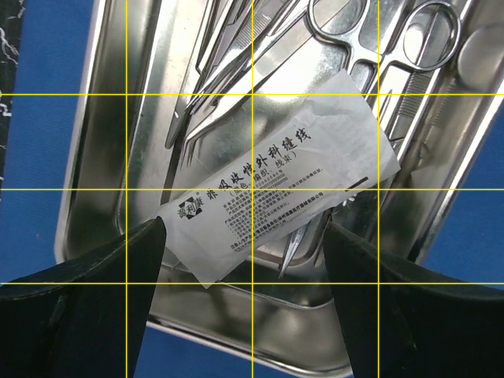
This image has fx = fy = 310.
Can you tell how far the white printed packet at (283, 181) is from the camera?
Relative to the camera, the white printed packet at (283, 181) sits at a depth of 160 millimeters.
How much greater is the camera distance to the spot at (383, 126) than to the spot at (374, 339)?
Subtracting the depth of the spot at (374, 339) from that of the spot at (383, 126) gives 68 millimeters.
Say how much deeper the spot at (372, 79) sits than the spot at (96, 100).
The spot at (372, 79) sits deeper in the scene than the spot at (96, 100), by 21 millimeters.
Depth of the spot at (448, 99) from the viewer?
The spot at (448, 99) sits 151 millimeters from the camera.
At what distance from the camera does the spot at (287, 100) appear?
The spot at (287, 100) lies at roughly 159 millimeters from the camera.
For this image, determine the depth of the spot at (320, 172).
The spot at (320, 172) sits 157 millimeters from the camera.
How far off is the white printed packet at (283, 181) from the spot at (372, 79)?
The distance separating the spot at (372, 79) and the white printed packet at (283, 181) is roughly 67 millimeters.
